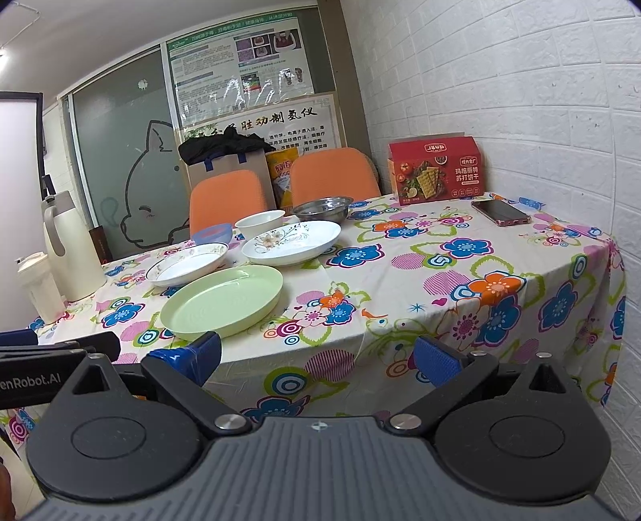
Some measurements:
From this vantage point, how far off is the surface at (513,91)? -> 45.7 cm
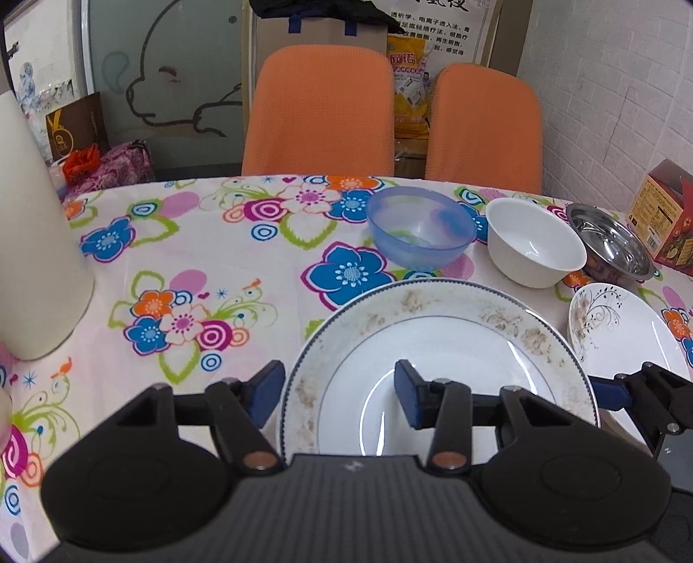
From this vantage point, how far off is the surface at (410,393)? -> 12.4 cm
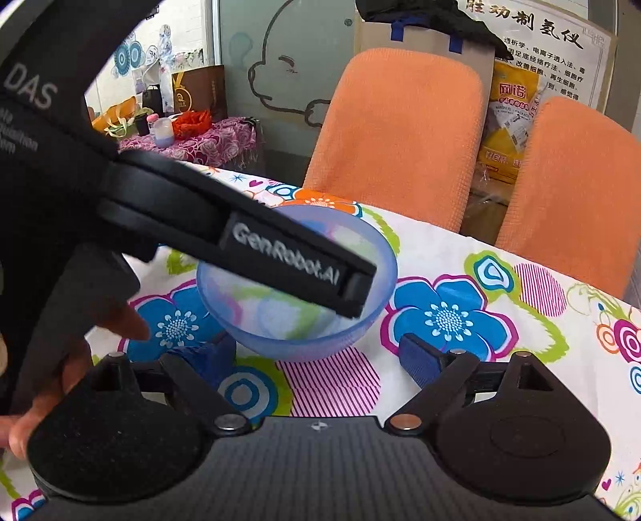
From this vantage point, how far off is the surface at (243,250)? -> 7.3 cm
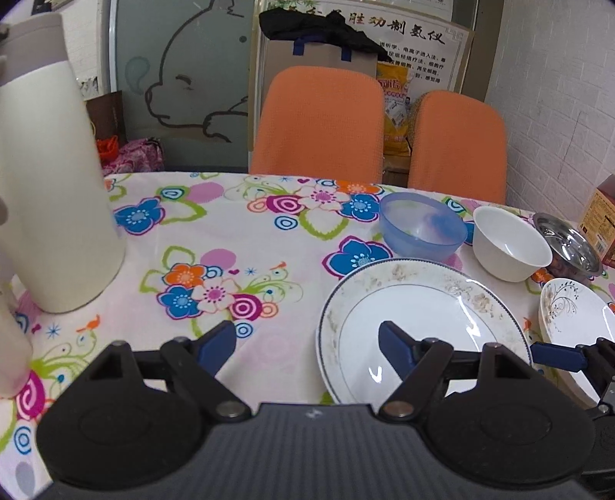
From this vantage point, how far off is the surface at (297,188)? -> 38.8 cm
